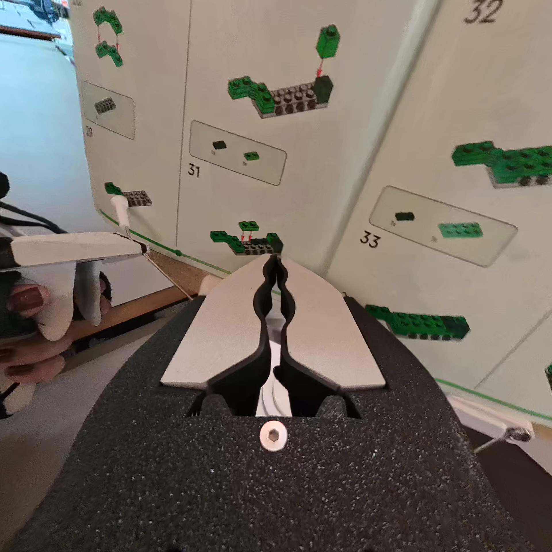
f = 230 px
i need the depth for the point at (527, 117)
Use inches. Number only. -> 3.2
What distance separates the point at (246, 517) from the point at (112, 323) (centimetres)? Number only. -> 30.5
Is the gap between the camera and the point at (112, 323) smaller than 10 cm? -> No
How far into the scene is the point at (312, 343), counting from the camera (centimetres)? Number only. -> 7.5
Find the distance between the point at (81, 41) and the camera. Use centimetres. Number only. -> 12.5
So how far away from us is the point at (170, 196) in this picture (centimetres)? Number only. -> 14.1
